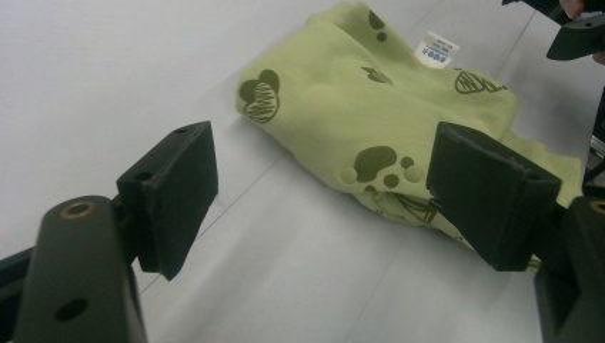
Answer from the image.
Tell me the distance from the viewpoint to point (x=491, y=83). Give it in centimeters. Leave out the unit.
19.7
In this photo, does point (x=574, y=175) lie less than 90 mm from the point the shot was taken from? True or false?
false
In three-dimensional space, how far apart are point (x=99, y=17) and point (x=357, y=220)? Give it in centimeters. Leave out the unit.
21.9
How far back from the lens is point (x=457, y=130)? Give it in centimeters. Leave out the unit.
9.4
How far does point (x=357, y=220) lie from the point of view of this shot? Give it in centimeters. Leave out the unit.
19.2
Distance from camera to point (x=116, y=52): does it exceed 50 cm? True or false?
false
